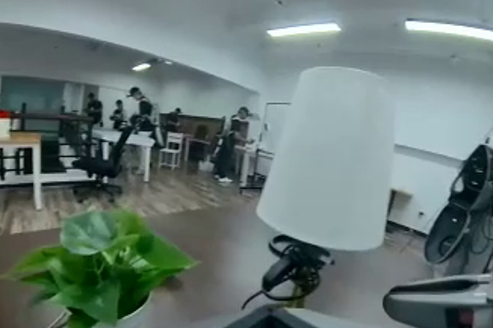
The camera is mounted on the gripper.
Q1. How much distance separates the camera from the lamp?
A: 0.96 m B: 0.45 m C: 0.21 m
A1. C

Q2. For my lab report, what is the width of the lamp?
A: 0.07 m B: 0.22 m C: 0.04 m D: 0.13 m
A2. D

